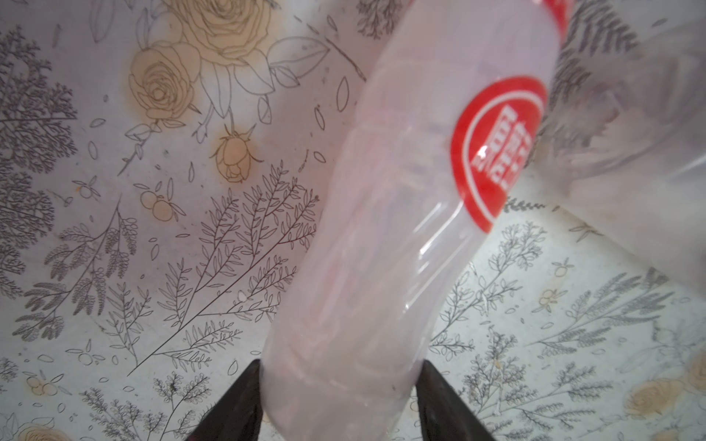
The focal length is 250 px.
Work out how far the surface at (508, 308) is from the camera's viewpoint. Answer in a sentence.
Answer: From the viewpoint of this photo, the surface at (508, 308) is 13.4 centimeters away.
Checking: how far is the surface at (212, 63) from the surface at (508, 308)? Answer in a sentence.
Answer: The surface at (212, 63) and the surface at (508, 308) sit about 18.1 centimeters from each other.
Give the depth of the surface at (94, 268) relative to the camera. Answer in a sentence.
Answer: The estimated depth of the surface at (94, 268) from the camera is 13.1 centimeters.
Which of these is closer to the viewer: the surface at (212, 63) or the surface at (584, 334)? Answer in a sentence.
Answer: Between the surface at (212, 63) and the surface at (584, 334), the lens is nearest to the surface at (212, 63).
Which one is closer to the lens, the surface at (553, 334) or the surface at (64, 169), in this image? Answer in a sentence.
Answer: Comparing how far the surface at (553, 334) and the surface at (64, 169) are from the camera, the nearer is the surface at (64, 169).
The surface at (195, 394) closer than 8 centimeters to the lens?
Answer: no
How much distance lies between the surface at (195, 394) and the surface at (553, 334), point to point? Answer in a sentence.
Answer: In the real scene, the surface at (195, 394) and the surface at (553, 334) are separated by 21.5 centimeters, point to point.
